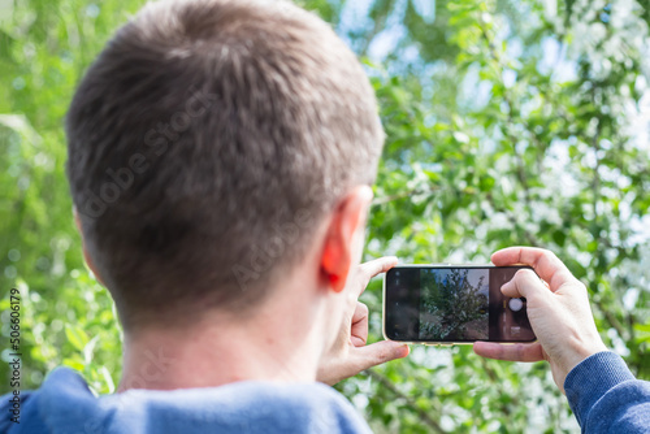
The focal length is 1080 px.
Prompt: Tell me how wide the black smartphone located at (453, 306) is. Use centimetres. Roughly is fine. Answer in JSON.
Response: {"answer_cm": 7}

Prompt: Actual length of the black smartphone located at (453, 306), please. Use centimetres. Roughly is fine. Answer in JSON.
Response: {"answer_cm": 13}

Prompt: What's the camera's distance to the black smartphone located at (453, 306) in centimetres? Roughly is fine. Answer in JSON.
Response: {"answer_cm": 102}

